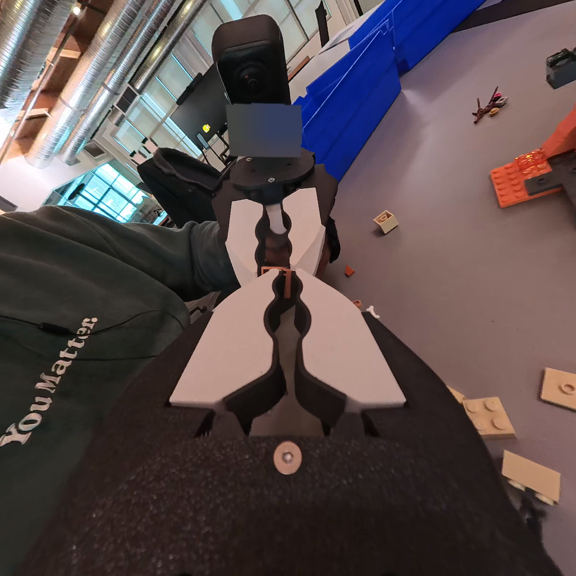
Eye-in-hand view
How far does the point at <562, 518> lie from the point of view of this shot (cm)? A rough figure will do.
10 cm

How far does the point at <78, 478> lie from the point of view of this shot (cm)? A rough figure will do.
5 cm

How far does the point at <48, 108> lie from the point of view of this shot (cm)? A rough figure will do.
423 cm

How far does the point at <463, 101> lie from the point of view of this shot (cm)? A rough figure will do.
31 cm

